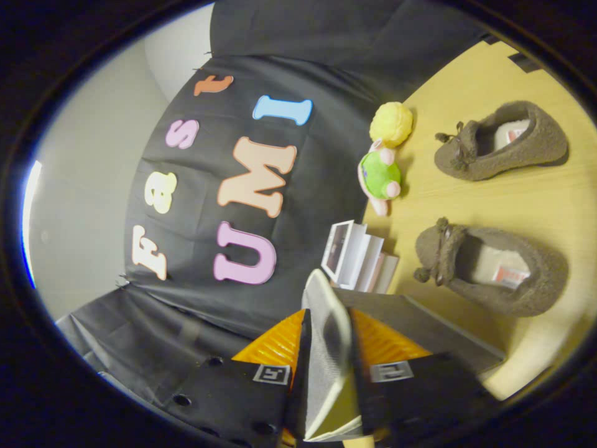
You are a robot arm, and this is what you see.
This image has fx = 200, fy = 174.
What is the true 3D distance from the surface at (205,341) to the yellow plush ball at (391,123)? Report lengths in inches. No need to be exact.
54
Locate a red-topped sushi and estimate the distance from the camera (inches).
red-topped sushi not found
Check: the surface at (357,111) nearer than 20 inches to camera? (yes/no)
no
